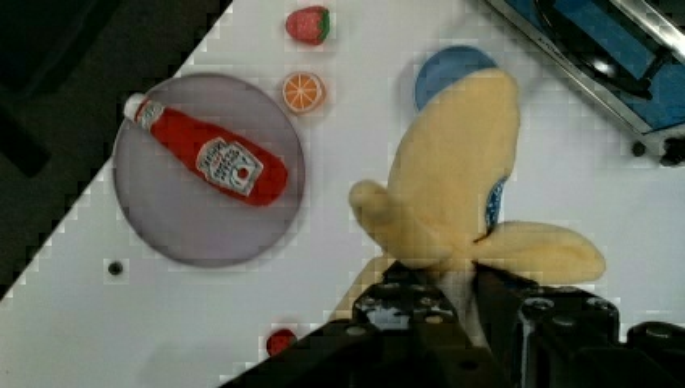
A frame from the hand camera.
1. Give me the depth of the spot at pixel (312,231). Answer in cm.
63.4cm
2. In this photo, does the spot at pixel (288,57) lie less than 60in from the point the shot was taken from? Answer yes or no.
Yes
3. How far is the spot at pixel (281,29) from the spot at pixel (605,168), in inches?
17.6in
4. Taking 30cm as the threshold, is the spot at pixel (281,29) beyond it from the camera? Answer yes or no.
Yes
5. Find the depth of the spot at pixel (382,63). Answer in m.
0.635m
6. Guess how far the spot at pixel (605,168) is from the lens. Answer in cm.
64.1cm
